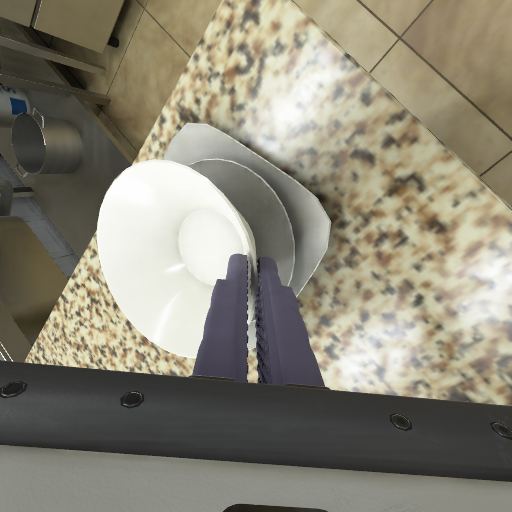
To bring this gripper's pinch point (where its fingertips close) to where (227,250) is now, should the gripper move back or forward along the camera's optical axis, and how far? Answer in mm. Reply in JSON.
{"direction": "forward", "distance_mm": 36}

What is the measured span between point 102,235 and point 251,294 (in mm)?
125

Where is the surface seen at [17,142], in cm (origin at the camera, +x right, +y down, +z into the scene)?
(-103.0, -49.0, 137.1)

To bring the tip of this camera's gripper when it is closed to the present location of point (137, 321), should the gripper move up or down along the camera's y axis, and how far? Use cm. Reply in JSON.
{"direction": "down", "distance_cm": 4.0}

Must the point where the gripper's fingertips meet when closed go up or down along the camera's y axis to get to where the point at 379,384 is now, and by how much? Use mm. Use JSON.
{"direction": "down", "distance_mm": 89}

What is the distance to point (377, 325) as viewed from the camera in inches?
9.33

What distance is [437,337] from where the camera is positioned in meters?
0.22

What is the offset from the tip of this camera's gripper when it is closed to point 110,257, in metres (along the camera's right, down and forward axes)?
(-0.108, -0.010, 0.036)

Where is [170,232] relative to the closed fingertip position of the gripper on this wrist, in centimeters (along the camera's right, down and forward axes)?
(-6.6, -3.0, 5.0)

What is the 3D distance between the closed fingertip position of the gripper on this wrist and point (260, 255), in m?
0.04

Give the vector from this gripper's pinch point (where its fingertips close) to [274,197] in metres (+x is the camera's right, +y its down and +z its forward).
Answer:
(0.016, -0.052, 0.017)

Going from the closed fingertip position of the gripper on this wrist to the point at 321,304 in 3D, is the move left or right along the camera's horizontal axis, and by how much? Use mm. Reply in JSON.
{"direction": "right", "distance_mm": 56}

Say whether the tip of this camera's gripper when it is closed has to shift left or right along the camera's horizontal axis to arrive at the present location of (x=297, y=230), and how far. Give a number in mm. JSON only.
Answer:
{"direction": "right", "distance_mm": 34}

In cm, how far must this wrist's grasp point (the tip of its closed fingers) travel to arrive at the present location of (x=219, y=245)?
5.0

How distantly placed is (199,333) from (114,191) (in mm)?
116

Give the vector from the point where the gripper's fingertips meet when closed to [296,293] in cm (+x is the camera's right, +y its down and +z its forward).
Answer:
(3.4, 1.8, 3.4)

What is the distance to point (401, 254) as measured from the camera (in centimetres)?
21.8

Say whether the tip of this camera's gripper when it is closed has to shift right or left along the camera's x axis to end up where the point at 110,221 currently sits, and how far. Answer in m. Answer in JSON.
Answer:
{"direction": "left", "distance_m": 0.103}

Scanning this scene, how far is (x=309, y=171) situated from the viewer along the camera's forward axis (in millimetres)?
234

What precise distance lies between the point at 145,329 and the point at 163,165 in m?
0.12
